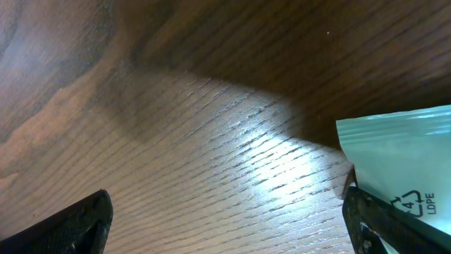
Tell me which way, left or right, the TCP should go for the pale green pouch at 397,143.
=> For the pale green pouch at 397,143, it's right.
